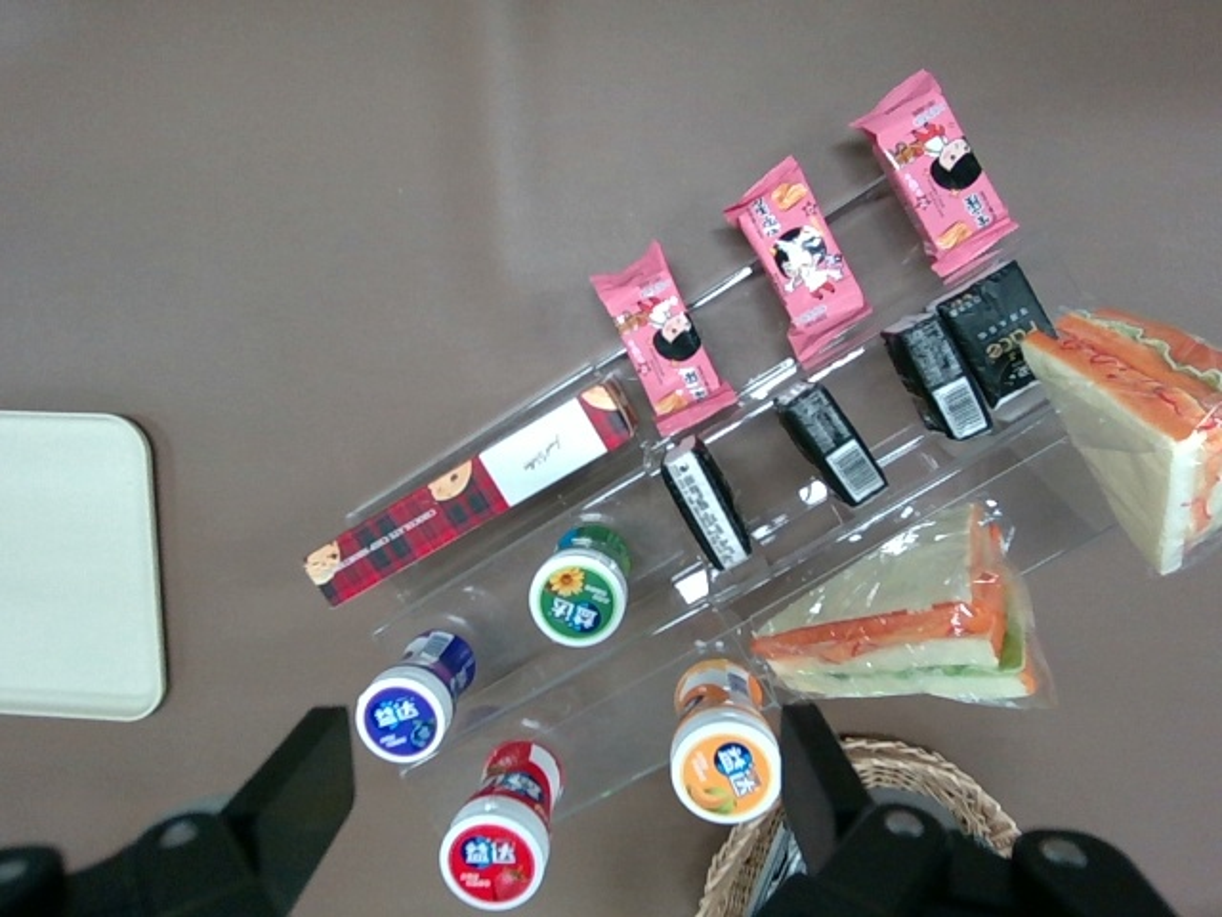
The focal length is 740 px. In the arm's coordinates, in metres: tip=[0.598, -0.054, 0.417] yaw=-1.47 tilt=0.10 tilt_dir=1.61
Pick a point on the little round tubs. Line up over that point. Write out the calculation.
Little round tubs: at (575, 598)
Spot straight below the gripper: (662, 466)
Offset right in the image ≈ -0.043 m
Offset up in the image ≈ -0.057 m
Image right, in the arm's axes = (cos(yaw), sin(yaw)) = (cos(-1.47), sin(-1.47)) = (0.101, -0.995)
Image up, in the arm's axes = (-sin(yaw), cos(yaw)) = (0.995, 0.101)
Move = offset right × image right + offset up × image up = -0.043 × (0.101, -0.995) + (-0.057) × (0.995, 0.101) = (-0.061, 0.037) m
New position = tip + move = (0.598, -0.054) + (-0.061, 0.037) = (0.537, -0.017) m
Distance to move = √((-0.061)² + 0.037²) = 0.071 m
Lined up before the move (within 0.02 m)? 0.071 ≥ 0.02, so no
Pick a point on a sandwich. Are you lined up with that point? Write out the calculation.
Sandwich: at (1146, 440)
Spot straight below the gripper: (662, 466)
Offset right in the image ≈ 0.221 m
Offset up in the image ≈ 0.037 m
Image right, in the arm's axes = (cos(yaw), sin(yaw)) = (cos(-1.47), sin(-1.47)) = (0.101, -0.995)
Image up, in the arm's axes = (-sin(yaw), cos(yaw)) = (0.995, 0.101)
Move = offset right × image right + offset up × image up = 0.221 × (0.101, -0.995) + 0.037 × (0.995, 0.101) = (0.059, -0.216) m
New position = tip + move = (0.598, -0.054) + (0.059, -0.216) = (0.657, -0.270) m
Distance to move = √(0.059² + (-0.216)²) = 0.224 m
Lined up (within 0.02 m)? 0.224 ≥ 0.02, so no
